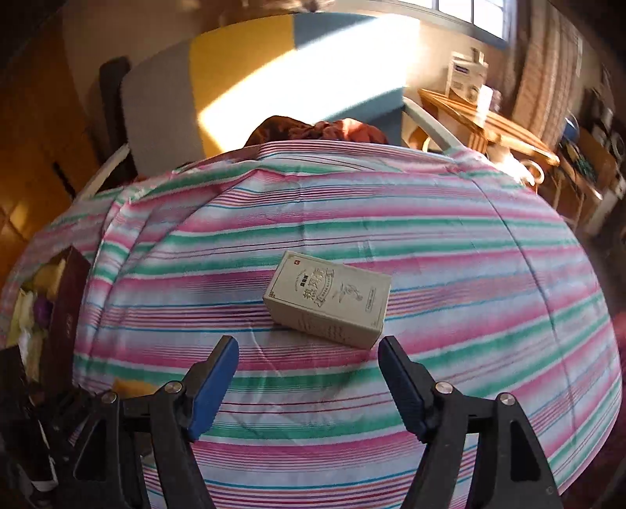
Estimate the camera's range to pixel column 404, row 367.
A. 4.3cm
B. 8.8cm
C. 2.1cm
B
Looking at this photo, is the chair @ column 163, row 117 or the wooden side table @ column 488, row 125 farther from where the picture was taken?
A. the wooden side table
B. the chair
B
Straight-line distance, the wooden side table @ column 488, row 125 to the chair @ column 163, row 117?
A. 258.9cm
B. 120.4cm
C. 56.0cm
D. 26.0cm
B
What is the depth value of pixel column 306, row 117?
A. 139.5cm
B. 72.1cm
B
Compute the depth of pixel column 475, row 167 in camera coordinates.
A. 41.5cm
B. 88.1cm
A
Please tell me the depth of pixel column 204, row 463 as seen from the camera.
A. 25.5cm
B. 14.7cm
B
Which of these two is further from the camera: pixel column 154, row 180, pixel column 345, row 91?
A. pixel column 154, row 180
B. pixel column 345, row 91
B
